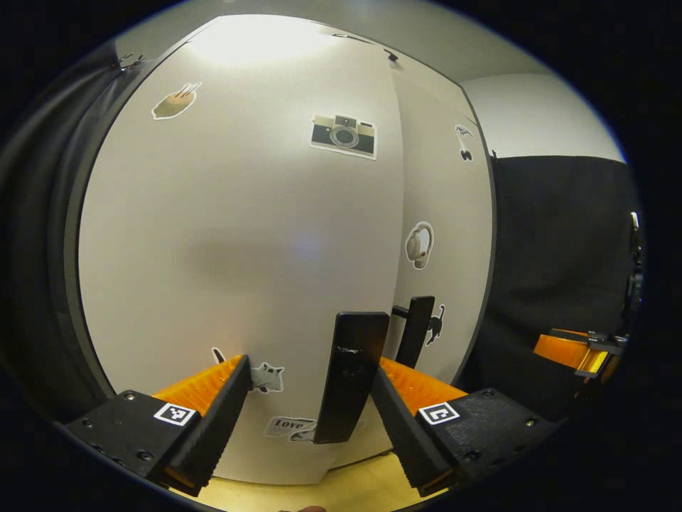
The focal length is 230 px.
What depth would a depth sensor at the camera report for point 353,270?
Answer: Approximately 13.3 centimetres.
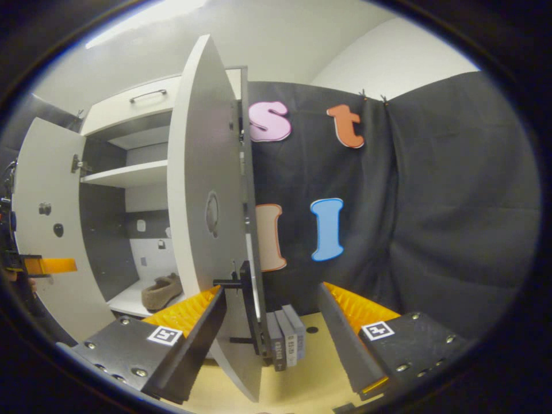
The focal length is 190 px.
What depth would a depth sensor at the camera report for point 279,227?
Answer: Approximately 69.7 centimetres.
